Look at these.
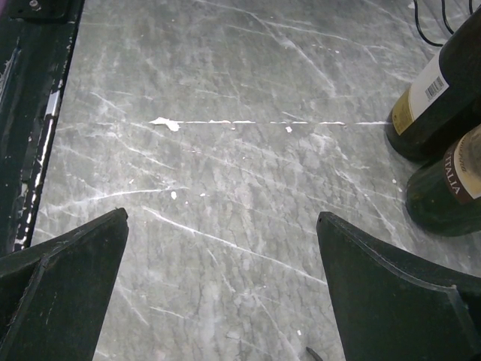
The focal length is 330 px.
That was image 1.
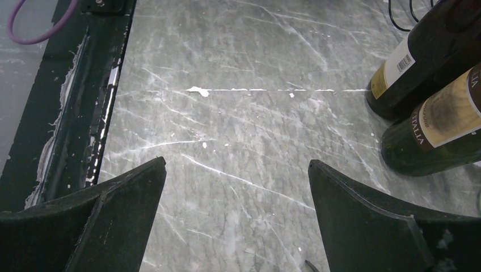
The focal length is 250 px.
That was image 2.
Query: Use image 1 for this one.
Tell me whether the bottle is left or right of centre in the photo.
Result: Right
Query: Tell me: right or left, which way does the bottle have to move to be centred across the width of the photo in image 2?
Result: Left
